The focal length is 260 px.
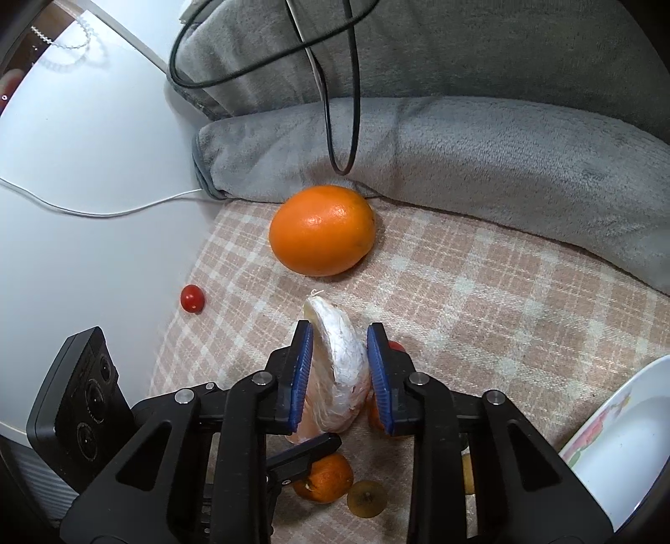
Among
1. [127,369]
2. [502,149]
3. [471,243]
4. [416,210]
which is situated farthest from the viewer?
[127,369]

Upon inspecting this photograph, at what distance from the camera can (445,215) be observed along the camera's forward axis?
0.575ft

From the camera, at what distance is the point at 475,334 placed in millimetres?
136

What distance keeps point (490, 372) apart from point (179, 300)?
1.209ft

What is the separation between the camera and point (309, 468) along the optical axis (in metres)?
0.11

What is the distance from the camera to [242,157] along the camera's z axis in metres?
0.26

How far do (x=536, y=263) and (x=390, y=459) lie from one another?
0.515 ft

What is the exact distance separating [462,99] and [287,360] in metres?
0.17

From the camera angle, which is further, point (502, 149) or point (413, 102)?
point (413, 102)

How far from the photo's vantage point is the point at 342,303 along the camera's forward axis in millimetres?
189

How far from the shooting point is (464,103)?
118 millimetres

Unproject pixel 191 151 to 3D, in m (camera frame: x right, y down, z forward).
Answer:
(-0.185, -0.143, 0.268)

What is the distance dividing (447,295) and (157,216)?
354 mm

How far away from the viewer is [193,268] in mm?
319

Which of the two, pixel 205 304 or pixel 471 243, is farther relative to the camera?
pixel 205 304

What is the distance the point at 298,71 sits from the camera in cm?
17.3

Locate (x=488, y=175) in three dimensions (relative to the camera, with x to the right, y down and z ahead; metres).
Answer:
(0.086, -0.050, 0.122)

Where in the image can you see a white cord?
(104, 215)
